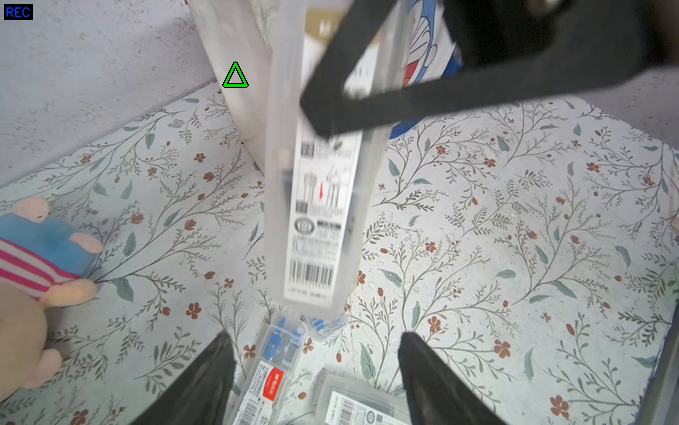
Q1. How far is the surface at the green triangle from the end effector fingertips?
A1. 28 centimetres

